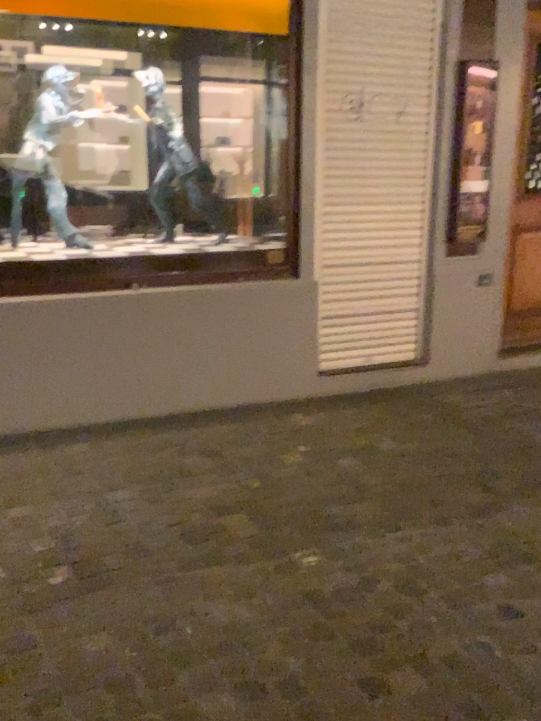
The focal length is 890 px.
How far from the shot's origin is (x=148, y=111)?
4.62m

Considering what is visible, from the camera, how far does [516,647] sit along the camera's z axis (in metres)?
2.63

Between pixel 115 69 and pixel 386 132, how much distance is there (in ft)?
4.97

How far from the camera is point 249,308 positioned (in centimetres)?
470

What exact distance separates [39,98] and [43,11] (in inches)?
19.4

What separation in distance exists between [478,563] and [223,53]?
293 centimetres

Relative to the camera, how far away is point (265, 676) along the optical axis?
246cm

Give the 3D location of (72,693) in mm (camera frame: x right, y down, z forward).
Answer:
(-517, 872, 2360)

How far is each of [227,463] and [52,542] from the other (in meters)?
0.99

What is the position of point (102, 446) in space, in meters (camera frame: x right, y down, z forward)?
(-0.77, 0.39, 4.12)

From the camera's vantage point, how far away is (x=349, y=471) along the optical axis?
3.92 meters

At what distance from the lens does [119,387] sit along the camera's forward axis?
4440mm

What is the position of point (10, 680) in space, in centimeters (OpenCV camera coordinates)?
(-69, 85, 241)

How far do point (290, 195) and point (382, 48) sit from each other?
0.97m

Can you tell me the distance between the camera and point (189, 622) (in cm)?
271

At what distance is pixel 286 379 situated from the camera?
4.87 metres

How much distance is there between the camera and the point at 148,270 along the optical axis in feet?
14.8

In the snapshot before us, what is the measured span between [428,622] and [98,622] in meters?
1.01
